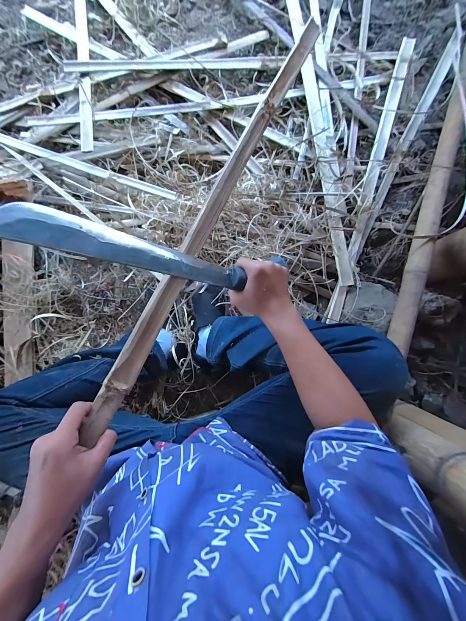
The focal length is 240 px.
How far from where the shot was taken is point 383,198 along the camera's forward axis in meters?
0.643

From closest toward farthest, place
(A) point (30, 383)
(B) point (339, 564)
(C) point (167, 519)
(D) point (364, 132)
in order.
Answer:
(B) point (339, 564) → (C) point (167, 519) → (A) point (30, 383) → (D) point (364, 132)

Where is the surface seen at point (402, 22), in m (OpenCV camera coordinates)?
(0.526, -0.894, 0.758)

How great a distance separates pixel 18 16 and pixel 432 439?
145.0 cm

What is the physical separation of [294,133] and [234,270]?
1.885 ft

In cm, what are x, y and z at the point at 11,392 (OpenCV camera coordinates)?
(-44.5, 16.5, 49.1)

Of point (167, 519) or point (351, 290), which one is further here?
point (351, 290)

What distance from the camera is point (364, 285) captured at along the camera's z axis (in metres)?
0.617

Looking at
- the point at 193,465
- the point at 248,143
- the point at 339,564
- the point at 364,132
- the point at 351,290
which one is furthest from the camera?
the point at 364,132

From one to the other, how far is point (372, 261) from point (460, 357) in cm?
34.9

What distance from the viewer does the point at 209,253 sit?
65.5cm

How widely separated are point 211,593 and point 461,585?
0.183 meters

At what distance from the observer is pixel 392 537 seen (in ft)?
0.654

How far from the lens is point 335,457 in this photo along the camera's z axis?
28.6 cm

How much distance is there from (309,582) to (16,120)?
3.628ft

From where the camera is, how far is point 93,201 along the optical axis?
661 mm

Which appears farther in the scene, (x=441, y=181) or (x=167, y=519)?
(x=441, y=181)

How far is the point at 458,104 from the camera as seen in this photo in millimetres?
550

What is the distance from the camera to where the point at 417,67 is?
0.735m

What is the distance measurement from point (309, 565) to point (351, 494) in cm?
8.4

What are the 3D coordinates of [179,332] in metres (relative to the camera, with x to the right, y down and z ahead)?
(-0.130, 0.053, 0.590)

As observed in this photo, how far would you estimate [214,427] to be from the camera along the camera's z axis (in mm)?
460
